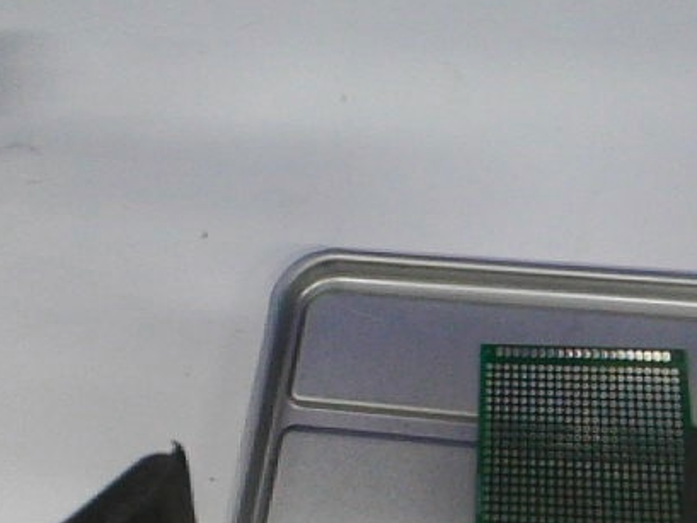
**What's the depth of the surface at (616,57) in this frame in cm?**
29.6

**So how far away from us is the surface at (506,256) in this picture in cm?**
26.7

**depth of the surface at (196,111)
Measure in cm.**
31.1

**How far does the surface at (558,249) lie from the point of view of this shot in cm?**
26.5

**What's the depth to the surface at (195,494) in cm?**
25.0

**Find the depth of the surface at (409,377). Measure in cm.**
25.2

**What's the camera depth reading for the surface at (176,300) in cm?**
27.9

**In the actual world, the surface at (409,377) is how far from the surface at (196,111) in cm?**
13.0

